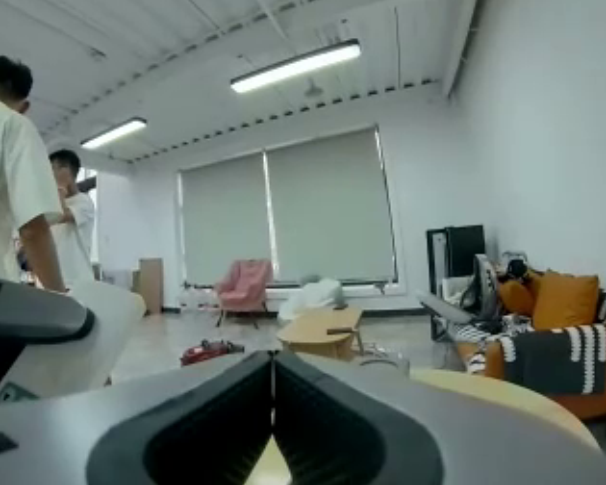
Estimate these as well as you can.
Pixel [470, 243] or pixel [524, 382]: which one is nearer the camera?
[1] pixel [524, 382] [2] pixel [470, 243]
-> 1
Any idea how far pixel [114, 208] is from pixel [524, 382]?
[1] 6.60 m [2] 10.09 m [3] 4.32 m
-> 1
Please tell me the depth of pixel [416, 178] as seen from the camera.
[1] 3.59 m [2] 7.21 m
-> 1
